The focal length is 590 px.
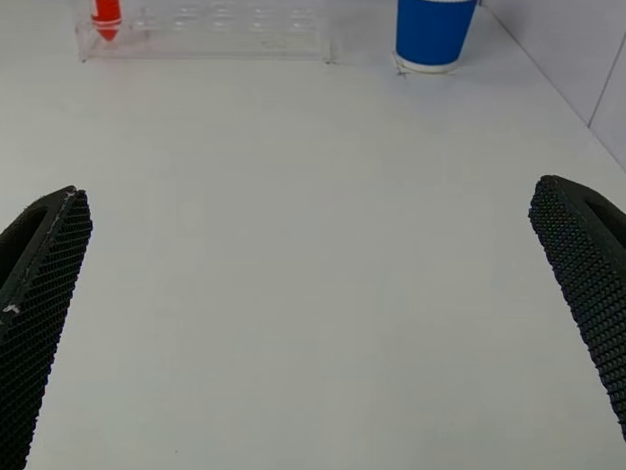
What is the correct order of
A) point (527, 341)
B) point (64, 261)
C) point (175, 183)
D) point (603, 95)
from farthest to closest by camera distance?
point (603, 95), point (175, 183), point (527, 341), point (64, 261)

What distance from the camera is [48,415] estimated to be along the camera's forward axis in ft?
0.817

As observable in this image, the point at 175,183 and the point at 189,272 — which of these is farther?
the point at 175,183

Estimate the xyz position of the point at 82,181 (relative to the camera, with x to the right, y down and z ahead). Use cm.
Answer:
(-15.6, -3.6, 38.2)

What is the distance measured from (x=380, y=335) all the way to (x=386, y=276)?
0.146 feet

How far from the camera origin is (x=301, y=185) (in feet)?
1.294

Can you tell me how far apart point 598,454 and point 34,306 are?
247mm

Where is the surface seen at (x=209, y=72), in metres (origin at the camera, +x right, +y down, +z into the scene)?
(-0.094, -0.147, 0.520)

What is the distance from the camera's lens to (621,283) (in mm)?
97

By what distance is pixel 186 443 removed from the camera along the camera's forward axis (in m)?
0.245

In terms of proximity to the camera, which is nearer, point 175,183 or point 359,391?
point 359,391

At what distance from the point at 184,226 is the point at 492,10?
491 mm

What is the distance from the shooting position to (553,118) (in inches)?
19.29

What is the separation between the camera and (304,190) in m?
0.391

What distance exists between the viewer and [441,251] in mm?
353

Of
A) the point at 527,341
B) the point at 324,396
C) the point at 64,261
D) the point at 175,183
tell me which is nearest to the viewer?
the point at 64,261

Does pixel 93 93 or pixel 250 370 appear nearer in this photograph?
pixel 250 370

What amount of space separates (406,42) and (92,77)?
281mm

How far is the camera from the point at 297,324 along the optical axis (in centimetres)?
30.0

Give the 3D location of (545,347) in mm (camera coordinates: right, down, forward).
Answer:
(115, 56, 301)

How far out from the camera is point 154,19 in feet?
1.848

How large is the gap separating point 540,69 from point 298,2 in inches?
9.19
